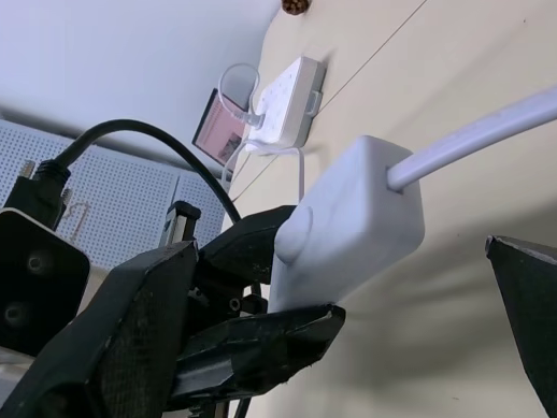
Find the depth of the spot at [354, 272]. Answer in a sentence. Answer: The camera is 9.9 cm from the spot at [354, 272].
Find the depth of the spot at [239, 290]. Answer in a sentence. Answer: The camera is 18.0 cm from the spot at [239, 290].
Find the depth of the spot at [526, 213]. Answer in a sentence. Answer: The camera is 14.4 cm from the spot at [526, 213].
